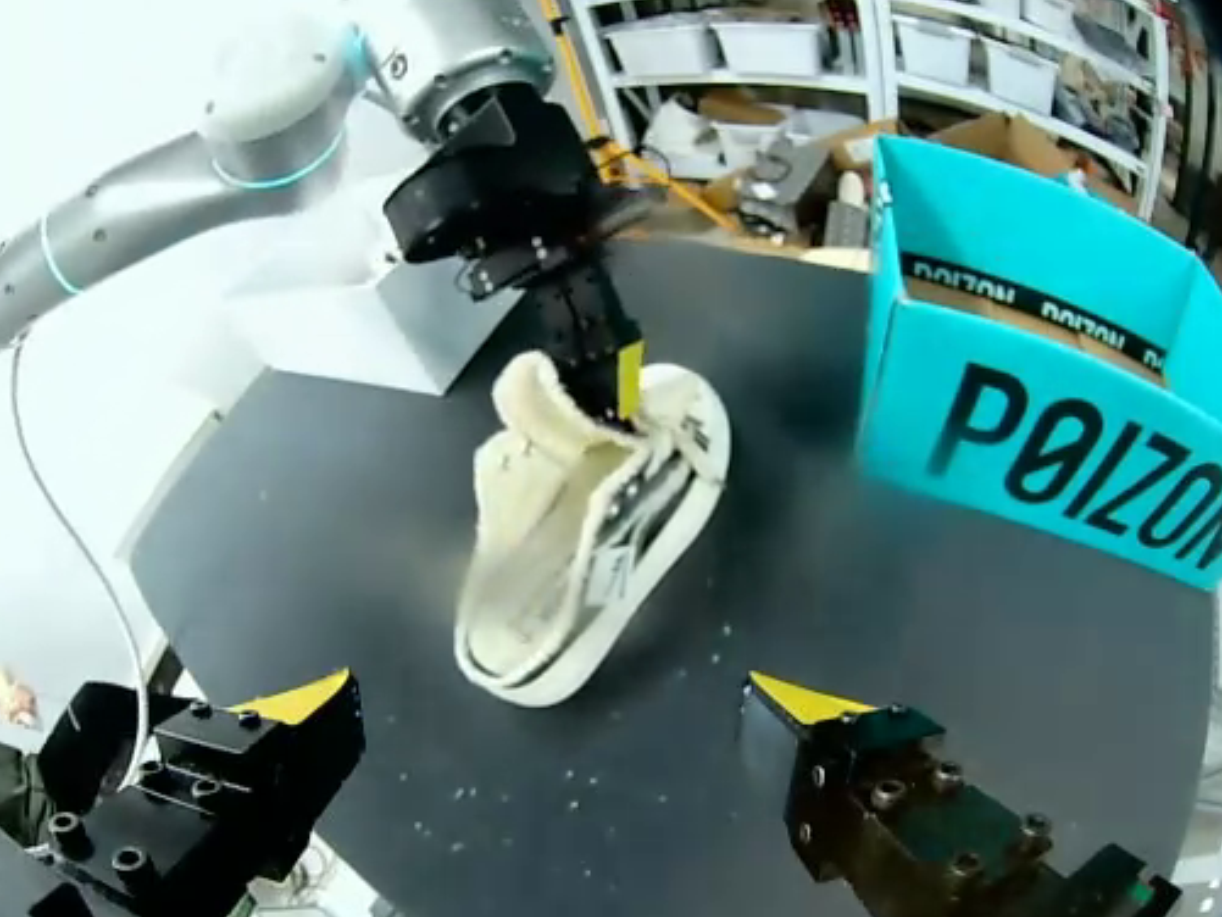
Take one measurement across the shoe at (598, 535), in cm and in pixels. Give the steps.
True size ≈ 13.2 cm
Opposite edges: (478, 521), (686, 546)
Size in pixels = √((686 - 478)² + (546 - 521)²) = 209 px
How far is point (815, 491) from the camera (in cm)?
32.6
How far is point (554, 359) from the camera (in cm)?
28.7
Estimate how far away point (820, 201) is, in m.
1.334
